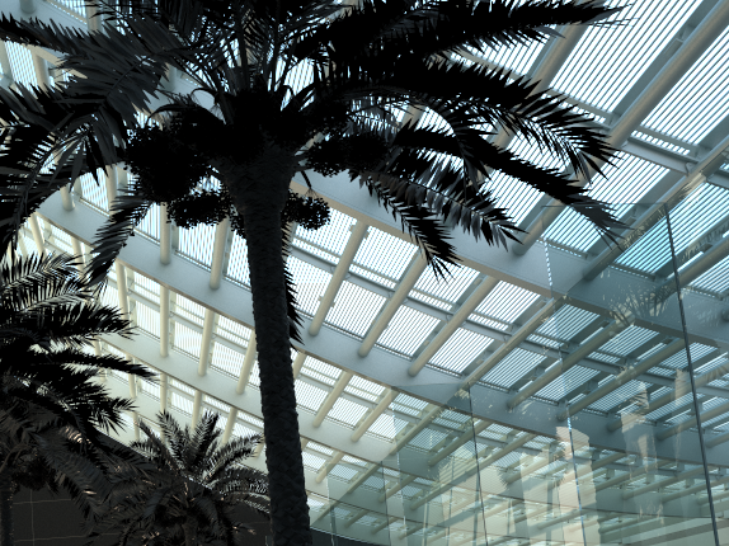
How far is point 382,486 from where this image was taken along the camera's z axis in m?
9.60

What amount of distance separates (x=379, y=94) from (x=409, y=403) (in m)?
2.42

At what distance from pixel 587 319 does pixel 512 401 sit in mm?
2085

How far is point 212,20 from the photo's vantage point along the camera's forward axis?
7.48 m

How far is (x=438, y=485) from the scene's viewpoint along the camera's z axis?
22.3 ft

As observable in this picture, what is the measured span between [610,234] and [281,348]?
353cm

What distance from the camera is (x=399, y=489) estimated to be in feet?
29.6

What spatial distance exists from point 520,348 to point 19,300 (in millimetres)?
7830

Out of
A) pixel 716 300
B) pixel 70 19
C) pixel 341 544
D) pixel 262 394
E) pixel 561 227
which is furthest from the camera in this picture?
pixel 70 19

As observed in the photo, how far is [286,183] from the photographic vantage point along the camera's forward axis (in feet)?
25.8

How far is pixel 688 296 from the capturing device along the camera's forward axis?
4.23 meters

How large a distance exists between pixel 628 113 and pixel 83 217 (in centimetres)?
1152

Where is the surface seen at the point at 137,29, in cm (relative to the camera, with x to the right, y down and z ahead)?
(-128, -134, 651)

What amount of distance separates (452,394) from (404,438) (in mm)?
435

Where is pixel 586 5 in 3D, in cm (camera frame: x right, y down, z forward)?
(130, -154, 690)

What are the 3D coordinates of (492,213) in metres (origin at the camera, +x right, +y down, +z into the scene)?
(1.07, -0.48, 9.54)

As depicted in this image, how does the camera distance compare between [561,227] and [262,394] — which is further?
[262,394]

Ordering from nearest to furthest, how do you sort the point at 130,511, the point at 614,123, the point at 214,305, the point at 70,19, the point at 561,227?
the point at 561,227 → the point at 614,123 → the point at 70,19 → the point at 214,305 → the point at 130,511

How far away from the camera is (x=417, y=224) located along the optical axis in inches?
375

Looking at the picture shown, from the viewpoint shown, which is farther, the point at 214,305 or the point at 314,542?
the point at 214,305

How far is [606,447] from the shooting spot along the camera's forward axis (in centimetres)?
404

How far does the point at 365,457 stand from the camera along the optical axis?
25347 millimetres

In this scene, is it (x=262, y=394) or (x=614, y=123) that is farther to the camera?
(x=614, y=123)
